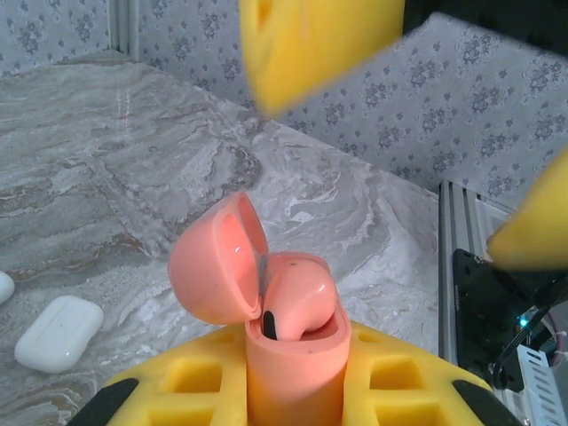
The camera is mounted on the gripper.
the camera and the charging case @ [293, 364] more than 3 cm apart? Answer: Yes
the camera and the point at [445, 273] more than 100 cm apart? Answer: No
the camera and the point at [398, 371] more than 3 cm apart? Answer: Yes
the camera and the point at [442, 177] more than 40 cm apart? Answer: Yes
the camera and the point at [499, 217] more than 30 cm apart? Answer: Yes
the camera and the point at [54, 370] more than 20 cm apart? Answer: Yes
